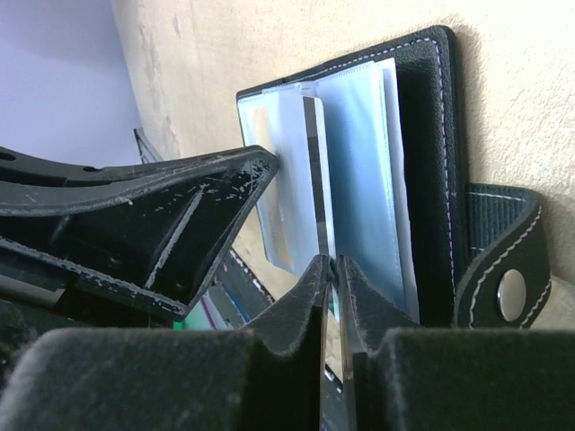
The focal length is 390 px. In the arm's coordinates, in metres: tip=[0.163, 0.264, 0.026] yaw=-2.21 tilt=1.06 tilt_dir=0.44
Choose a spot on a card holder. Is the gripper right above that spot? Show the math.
Card holder: pixel (487, 228)
Going straight down, the gripper lands at: (372, 248)
Offset right in the image ≈ 0.053 m
Offset up in the image ≈ 0.033 m
Image right, in the arm's axes = (cos(yaw), sin(yaw)) = (cos(-2.21), sin(-2.21)) = (-0.597, -0.803)
Image up, in the arm's axes = (-sin(yaw), cos(yaw)) = (0.803, -0.597)
Move = offset right × image right + offset up × image up = 0.053 × (-0.597, -0.803) + 0.033 × (0.803, -0.597) = (-0.005, -0.062) m
New position = tip + move = (0.163, 0.264) + (-0.005, -0.062) = (0.158, 0.202) m
Length of the move = √((-0.005)² + (-0.062)²) = 0.062 m
Lined up (within 0.02 m)? 0.062 ≥ 0.02, so no
